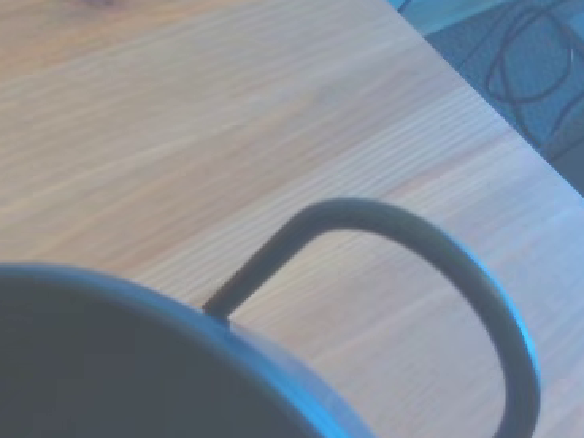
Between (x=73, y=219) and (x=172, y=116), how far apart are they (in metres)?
0.056

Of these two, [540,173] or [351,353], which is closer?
[351,353]

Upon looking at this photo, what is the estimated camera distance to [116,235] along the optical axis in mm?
282

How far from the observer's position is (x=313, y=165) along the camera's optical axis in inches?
12.93

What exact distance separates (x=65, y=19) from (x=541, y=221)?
17.9cm

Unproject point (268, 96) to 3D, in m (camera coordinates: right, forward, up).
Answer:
(-0.008, 0.340, 0.043)

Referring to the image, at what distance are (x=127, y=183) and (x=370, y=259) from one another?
80 millimetres

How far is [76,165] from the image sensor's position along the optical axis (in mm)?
291

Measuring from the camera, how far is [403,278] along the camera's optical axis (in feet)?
1.018

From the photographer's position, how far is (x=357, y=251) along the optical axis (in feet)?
1.015

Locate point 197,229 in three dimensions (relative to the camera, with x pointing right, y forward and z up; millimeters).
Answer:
(-29, 294, -3)

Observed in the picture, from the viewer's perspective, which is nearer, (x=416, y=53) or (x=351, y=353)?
(x=351, y=353)

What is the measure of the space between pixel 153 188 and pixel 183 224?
0.050ft

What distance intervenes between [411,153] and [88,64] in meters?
0.117

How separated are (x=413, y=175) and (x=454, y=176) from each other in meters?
0.017

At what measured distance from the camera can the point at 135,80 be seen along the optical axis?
1.055ft

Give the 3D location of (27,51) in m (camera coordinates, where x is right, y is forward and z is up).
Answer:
(-0.085, 0.312, 0.054)

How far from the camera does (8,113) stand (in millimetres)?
294

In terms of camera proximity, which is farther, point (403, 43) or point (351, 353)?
point (403, 43)

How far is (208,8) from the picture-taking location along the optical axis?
0.356 metres

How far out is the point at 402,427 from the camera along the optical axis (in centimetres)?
27.7
